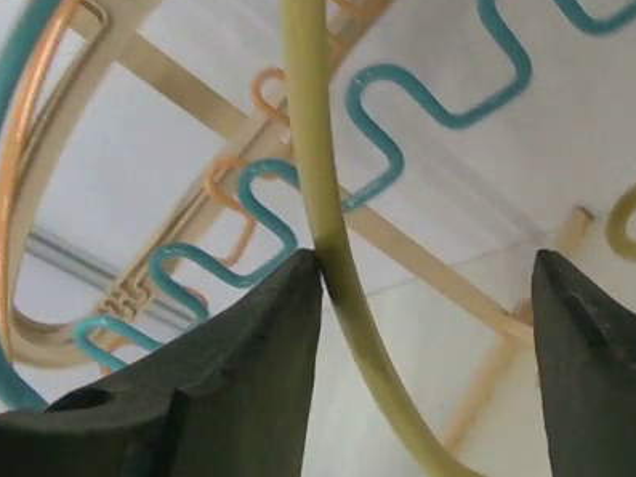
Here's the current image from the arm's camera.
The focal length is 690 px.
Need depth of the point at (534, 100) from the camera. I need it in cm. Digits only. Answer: 56.6
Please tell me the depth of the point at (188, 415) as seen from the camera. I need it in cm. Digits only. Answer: 7.2
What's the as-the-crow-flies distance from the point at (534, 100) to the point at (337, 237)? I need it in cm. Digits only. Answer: 47.6
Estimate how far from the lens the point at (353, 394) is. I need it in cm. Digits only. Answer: 84.0
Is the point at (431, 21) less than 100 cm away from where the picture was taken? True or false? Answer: true
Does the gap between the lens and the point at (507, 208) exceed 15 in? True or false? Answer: true
